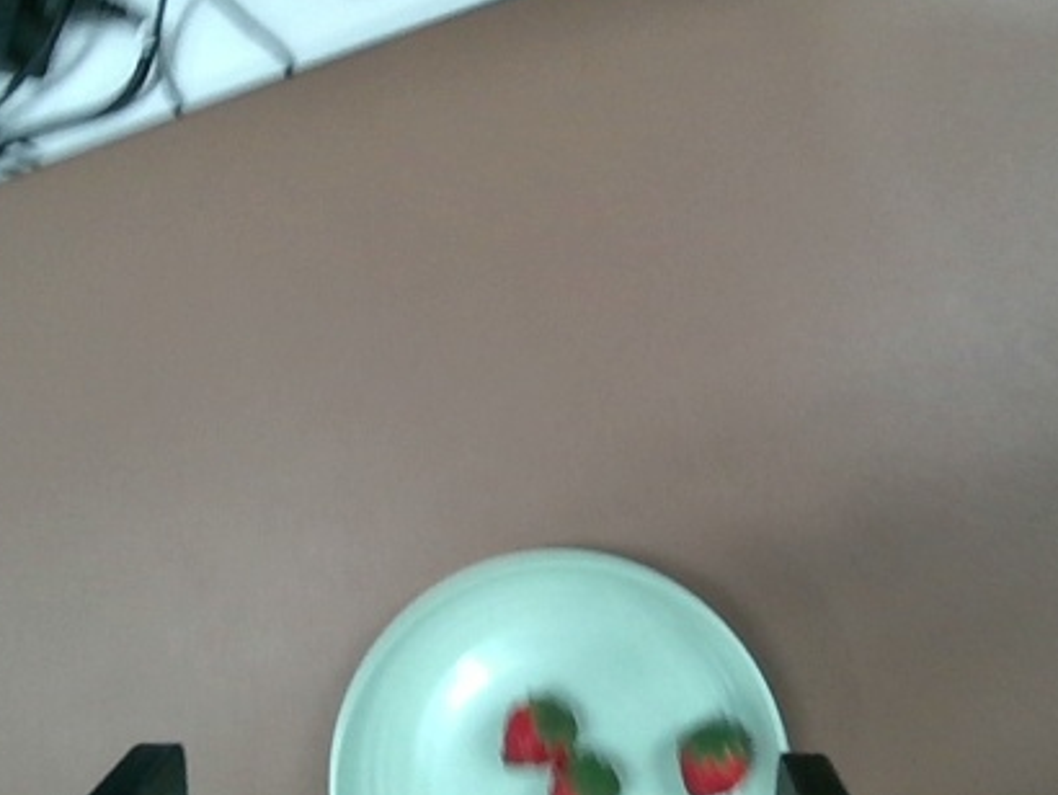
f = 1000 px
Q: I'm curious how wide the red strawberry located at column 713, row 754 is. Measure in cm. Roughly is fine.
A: My estimate is 3 cm.
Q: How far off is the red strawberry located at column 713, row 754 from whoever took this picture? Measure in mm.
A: Maybe 427 mm.
